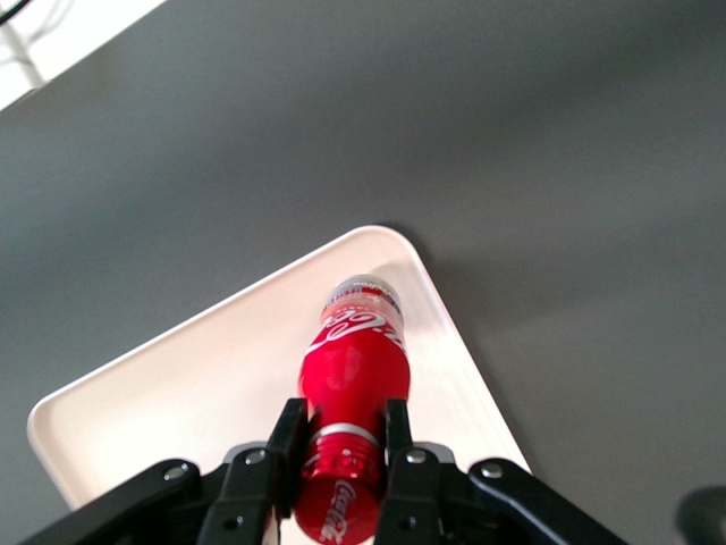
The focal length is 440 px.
**Estimate the camera's range to the surface at 300,438. Use centimeters. Return JSON.**
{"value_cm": 13.1}

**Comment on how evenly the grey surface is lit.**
The lighting is soft and uneven, with darker shaded patches across the grey surface.

**Which has the larger distance to the camera, the smooth cream tray at 204,387 or the bottle at 351,375? Return JSON.**
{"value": "smooth cream tray"}

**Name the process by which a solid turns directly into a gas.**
It is called sublimation.

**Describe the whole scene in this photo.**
A black gripper reaches in from the bottom edge, with its fingers on either side of a red Coca-Cola bottle. The bottle is over a pale cream tray with rounded corners, which rests on a plain grey surface. A bright white area shows in the top left corner.

**Depth of the surface at 555,414 from the viewer in centimeters? Return JSON.**
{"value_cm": 32.1}

